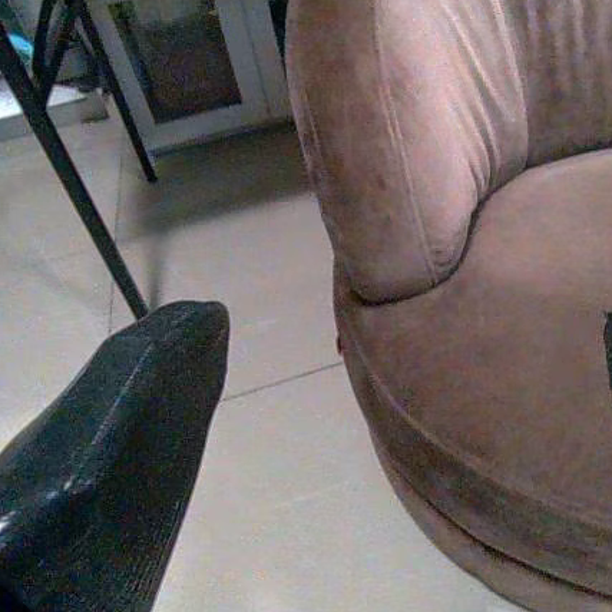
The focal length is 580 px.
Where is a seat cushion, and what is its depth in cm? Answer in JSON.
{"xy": [479, 377], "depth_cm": 51.1}
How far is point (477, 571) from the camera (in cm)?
67.4
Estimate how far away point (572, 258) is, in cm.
58.2
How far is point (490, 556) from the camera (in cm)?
61.1
